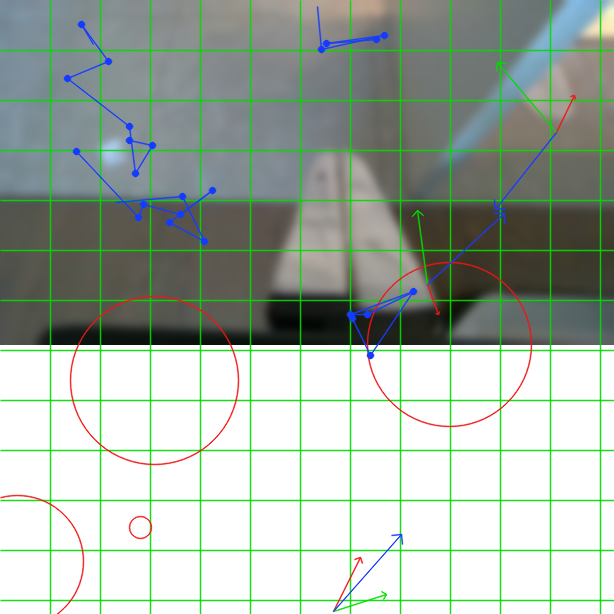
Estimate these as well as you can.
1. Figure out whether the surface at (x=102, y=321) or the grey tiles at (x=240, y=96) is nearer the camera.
the surface at (x=102, y=321)
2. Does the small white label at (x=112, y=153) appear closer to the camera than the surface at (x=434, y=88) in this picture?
no
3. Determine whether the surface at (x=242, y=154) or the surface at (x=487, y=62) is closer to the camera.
the surface at (x=487, y=62)
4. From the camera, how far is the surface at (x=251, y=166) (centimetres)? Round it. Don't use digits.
seventy-seven centimetres
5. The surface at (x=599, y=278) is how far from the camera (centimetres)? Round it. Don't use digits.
sixty-six centimetres
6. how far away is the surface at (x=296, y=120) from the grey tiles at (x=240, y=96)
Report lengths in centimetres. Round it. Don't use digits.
eighteen centimetres
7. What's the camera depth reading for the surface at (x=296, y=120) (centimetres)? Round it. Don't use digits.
eighty-three centimetres
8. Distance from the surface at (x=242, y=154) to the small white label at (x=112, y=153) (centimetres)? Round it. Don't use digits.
thirty-three centimetres
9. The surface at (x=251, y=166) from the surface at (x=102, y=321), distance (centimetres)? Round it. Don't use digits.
forty-five centimetres
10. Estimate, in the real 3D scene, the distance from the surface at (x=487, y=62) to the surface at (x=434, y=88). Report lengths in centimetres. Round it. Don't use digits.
eighteen centimetres
